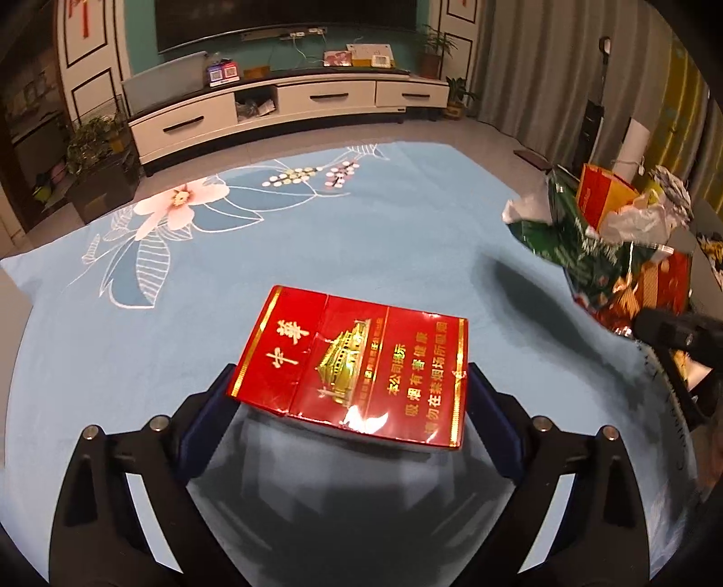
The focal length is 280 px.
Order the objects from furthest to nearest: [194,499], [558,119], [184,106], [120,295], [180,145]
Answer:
1. [558,119]
2. [180,145]
3. [184,106]
4. [120,295]
5. [194,499]

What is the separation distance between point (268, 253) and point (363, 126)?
1703 millimetres

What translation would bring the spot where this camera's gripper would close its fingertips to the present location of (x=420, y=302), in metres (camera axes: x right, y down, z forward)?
(0.042, -0.028, 0.032)

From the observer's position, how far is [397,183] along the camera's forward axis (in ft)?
0.819

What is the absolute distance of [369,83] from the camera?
4.381 feet

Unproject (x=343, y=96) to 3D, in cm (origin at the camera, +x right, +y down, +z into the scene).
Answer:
(-3.9, -114.0, 135.2)

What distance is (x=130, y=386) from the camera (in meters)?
0.117

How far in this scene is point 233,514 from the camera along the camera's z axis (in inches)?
3.35

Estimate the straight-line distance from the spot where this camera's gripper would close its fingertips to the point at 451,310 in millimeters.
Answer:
71

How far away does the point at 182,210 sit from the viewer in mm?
221

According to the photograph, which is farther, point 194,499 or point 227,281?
point 227,281

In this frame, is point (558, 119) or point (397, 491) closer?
point (397, 491)

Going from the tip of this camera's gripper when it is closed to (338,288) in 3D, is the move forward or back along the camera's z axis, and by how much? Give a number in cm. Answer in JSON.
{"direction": "forward", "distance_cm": 3.7}

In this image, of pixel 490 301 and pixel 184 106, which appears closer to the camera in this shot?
pixel 490 301

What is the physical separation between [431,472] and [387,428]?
1.85 inches

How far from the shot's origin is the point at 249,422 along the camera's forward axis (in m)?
0.115

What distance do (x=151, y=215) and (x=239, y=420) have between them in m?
0.225

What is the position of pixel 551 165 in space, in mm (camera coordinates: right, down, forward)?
(1428, -886, 1438)

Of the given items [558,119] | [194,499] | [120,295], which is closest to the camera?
[194,499]

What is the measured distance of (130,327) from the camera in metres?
0.142

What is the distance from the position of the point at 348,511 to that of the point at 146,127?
1672 millimetres

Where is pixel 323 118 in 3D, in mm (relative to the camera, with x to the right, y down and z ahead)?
(-161, -1045, 1451)

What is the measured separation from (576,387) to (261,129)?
5.587 feet

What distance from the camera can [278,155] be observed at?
48.85 inches

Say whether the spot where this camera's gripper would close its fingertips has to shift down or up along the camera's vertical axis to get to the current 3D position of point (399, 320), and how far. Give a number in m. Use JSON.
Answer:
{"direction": "up", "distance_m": 0.023}

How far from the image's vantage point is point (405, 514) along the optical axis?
0.090m

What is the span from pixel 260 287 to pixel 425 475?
0.140 m
